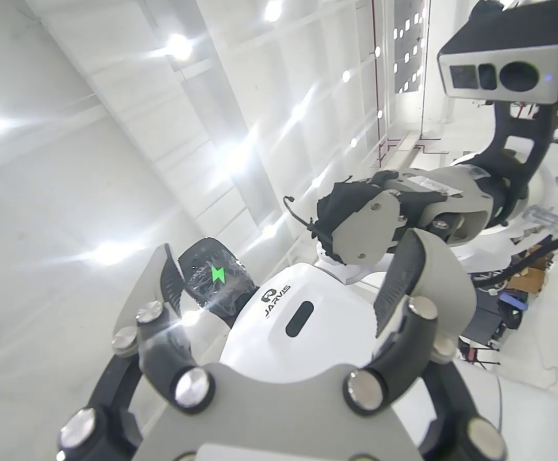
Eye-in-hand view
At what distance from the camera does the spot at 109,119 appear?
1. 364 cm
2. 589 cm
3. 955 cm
1. 364 cm
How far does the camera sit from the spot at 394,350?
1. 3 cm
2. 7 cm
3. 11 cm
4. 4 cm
2. 7 cm
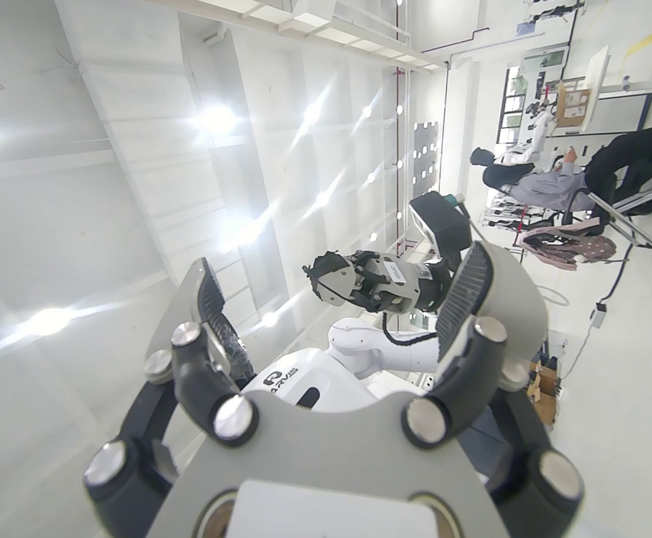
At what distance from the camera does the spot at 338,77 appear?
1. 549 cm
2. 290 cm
1. 549 cm
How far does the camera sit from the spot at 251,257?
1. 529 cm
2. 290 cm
1. 529 cm
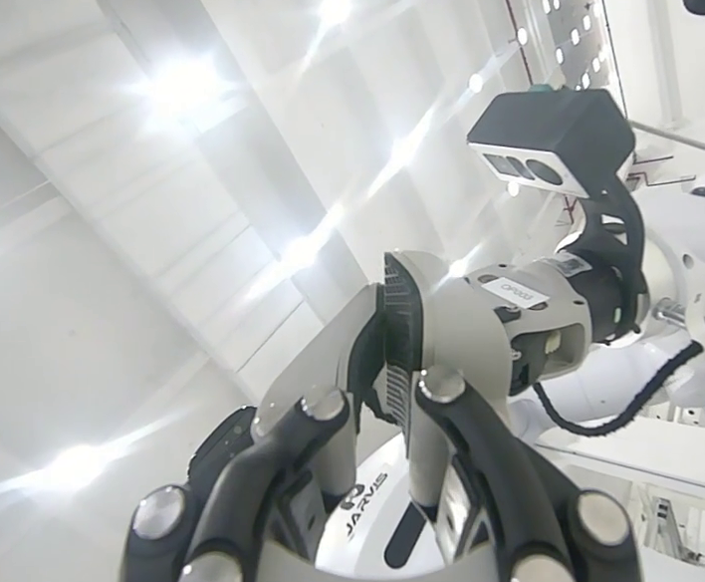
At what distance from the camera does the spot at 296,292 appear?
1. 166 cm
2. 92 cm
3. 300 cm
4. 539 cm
4. 539 cm
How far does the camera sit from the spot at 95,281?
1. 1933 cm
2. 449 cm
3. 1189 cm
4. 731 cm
2. 449 cm
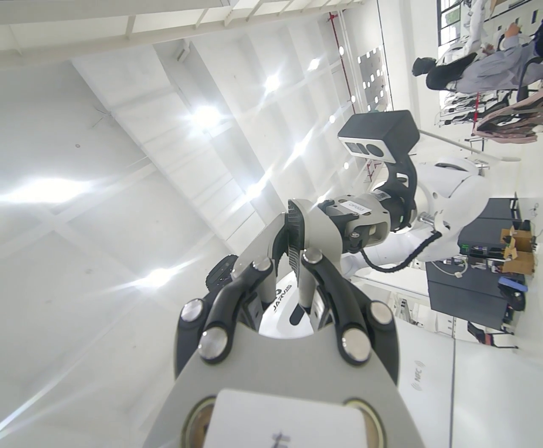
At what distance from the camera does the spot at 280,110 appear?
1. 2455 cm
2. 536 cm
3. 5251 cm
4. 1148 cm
2. 536 cm
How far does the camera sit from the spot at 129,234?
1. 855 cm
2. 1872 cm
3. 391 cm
3. 391 cm
